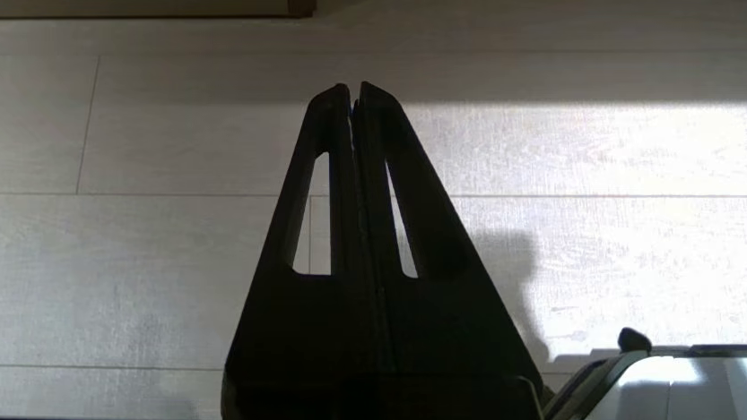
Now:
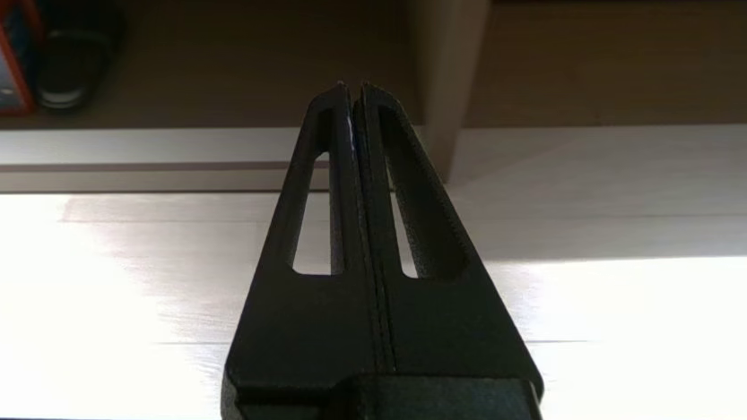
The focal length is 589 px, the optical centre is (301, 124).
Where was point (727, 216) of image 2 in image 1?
[637, 52]
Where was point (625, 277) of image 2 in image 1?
[499, 124]
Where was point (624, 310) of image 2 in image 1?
[487, 162]
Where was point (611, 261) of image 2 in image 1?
[487, 106]
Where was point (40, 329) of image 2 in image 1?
out of view
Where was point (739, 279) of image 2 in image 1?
[625, 128]
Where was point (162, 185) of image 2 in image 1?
out of view
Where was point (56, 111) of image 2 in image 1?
out of view
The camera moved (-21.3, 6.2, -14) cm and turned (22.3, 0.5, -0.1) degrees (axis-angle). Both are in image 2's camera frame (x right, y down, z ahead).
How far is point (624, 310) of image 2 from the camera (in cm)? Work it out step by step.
Same point in image 1: (487, 162)
Lens distortion: small
Without the rotation = (487, 162) rotated by (-22.3, -0.5, 0.1) degrees = (501, 411)
Parallax in x = 501 - 624 = -123 px
Pixels from centre = 501 - 301 = 200 px
Depth = (focal length × move right - pixels from centre × move ahead) / parallax = (589 × (-21.3) - 200 × (-14)) / (-123) = (-12545.7 - (-2800)) / (-123) = -9745.7 / (-123) = 79.2 cm
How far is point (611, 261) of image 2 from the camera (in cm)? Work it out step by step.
Same point in image 1: (487, 106)
Lens distortion: small
Without the rotation = (487, 106) rotated by (-22.3, -0.5, 0.1) degrees = (493, 345)
Parallax in x = 493 - 611 = -118 px
Pixels from centre = 493 - 301 = 192 px
Depth = (focal length × move right - pixels from centre × move ahead) / parallax = (589 × (-21.3) - 192 × (-14)) / (-118) = (-12545.7 - (-2688)) / (-118) = -9857.7 / (-118) = 83.5 cm
